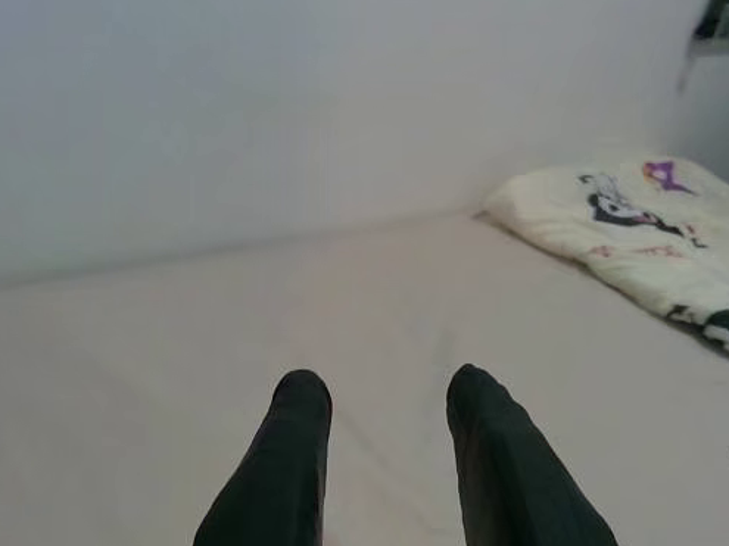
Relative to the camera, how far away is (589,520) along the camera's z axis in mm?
69

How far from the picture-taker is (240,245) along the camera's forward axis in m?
0.932

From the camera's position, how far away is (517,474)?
75 mm

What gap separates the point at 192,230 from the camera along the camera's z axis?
879mm

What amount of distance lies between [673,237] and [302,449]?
1128 millimetres

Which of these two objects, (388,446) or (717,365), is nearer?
(388,446)

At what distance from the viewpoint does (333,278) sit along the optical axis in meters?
0.893

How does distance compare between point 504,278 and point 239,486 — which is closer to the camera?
point 239,486

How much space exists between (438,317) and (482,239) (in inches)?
10.51

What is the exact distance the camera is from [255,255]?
0.921 meters

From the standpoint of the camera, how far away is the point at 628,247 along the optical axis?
39.26 inches

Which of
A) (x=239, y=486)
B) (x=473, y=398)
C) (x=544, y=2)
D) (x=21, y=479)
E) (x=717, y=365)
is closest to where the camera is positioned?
(x=239, y=486)

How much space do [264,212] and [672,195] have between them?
2.806 ft

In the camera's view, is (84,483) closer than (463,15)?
Yes

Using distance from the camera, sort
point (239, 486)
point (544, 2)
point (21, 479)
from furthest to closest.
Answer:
point (544, 2)
point (21, 479)
point (239, 486)

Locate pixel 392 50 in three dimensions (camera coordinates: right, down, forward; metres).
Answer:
(0.041, -0.333, 0.906)

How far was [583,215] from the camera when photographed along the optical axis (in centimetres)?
107.1

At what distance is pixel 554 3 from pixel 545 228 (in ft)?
1.229

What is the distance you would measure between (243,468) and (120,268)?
841 mm

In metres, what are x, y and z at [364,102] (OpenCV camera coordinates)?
(-0.001, -0.261, 0.922)

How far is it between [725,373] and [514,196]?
1.455ft

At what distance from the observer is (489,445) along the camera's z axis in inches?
3.24

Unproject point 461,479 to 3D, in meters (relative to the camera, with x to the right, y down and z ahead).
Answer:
(0.015, 0.033, 0.095)
